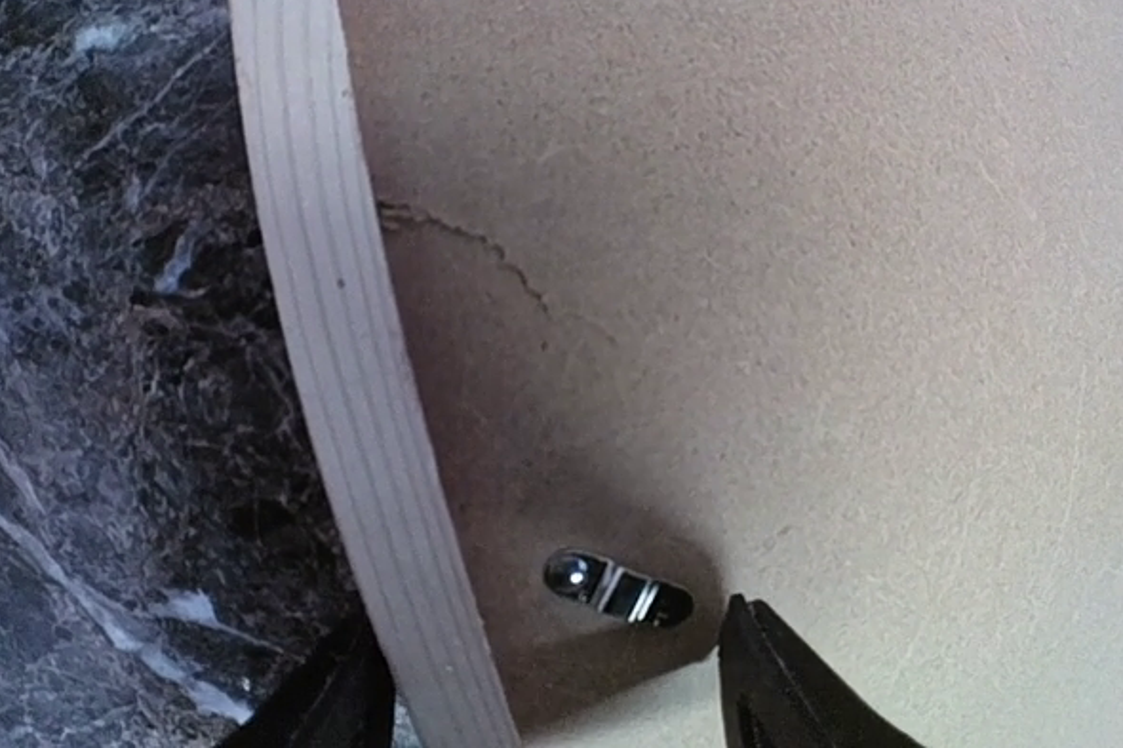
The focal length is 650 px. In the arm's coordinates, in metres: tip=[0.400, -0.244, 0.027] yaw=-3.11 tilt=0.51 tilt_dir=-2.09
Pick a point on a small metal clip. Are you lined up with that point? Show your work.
Small metal clip: pixel (583, 577)
Going straight down, the gripper lands at: (555, 635)
Error right in the picture: about 0.004 m
Error up in the picture: about 0.010 m
Picture right, in the arm's axes = (cos(yaw), sin(yaw)) = (cos(-3.11), sin(-3.11)) = (-1.000, -0.032)
Picture up, in the arm's axes = (-sin(yaw), cos(yaw)) = (0.032, -1.000)
Move = error right * picture right + error up * picture up = 0.004 * (-1.000, -0.032) + 0.010 * (0.032, -1.000) = (-0.004, -0.010) m
Target = tip + move = (0.400, -0.244) + (-0.004, -0.010) = (0.396, -0.254) m
Distance to move = sqrt((-0.004)^2 + (-0.010)^2) = 0.011 m
Lined up (within 0.02 m)? 0.011 < 0.02, so yes
